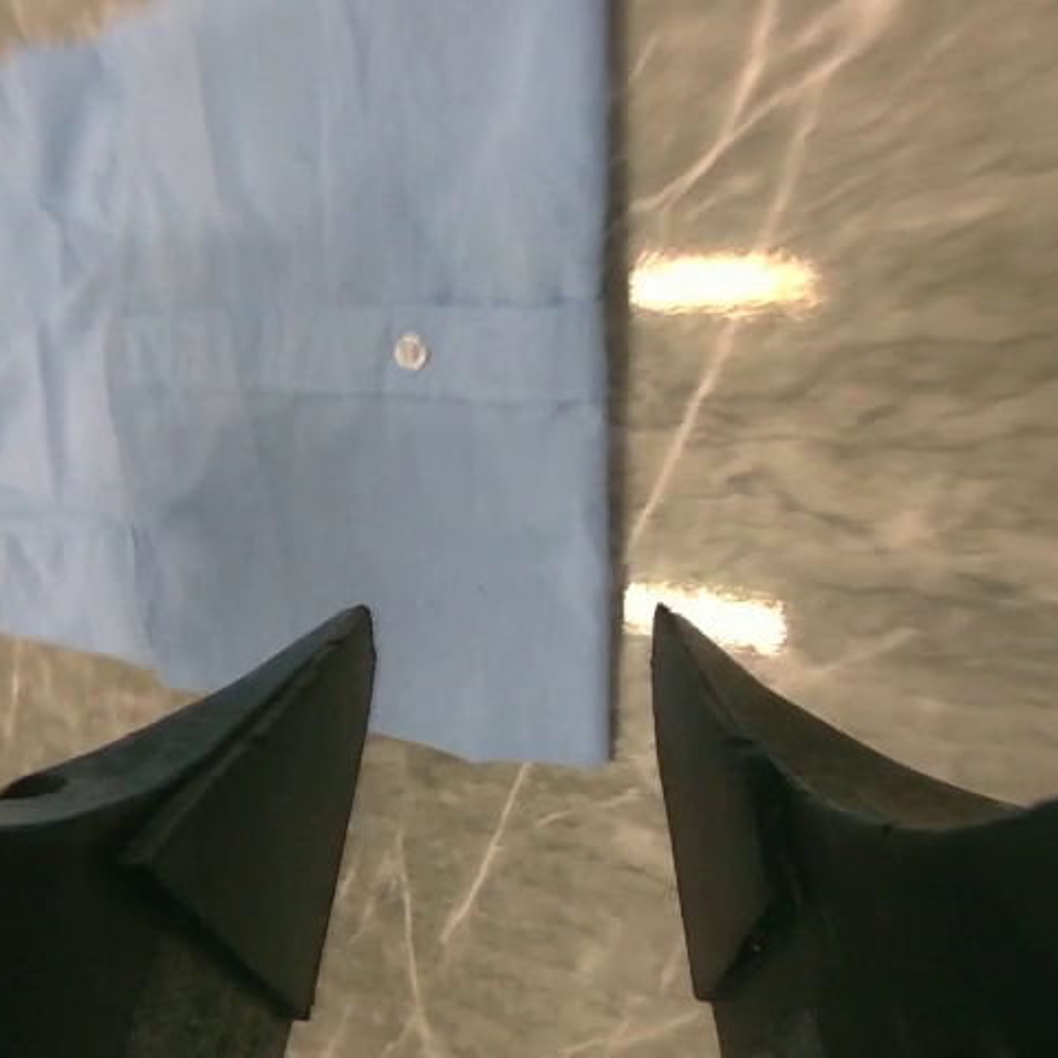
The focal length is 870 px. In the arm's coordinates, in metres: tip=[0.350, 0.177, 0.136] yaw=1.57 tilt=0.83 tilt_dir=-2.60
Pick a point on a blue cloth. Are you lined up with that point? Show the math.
Blue cloth: at (133, 263)
Spot straight below the gripper: (739, 513)
Gap right in the picture ≈ -0.254 m
Gap up in the picture ≈ 0.084 m
Picture right, in the arm's axes = (cos(yaw), sin(yaw)) = (cos(1.57), sin(1.57)) = (0.001, 1.000)
Picture up, in the arm's axes = (-sin(yaw), cos(yaw)) = (-1.000, 0.001)
Move = gap right · picture right + gap up · picture up = -0.254 · (0.001, 1.000) + 0.084 · (-1.000, 0.001) = (-0.084, -0.254) m
Target = tip + move = (0.350, 0.177) + (-0.084, -0.254) = (0.266, -0.077) m
Length of the move = √((-0.084)² + (-0.254)²) = 0.268 m
Lined up (within 0.02 m)? 0.268 ≥ 0.02, so no
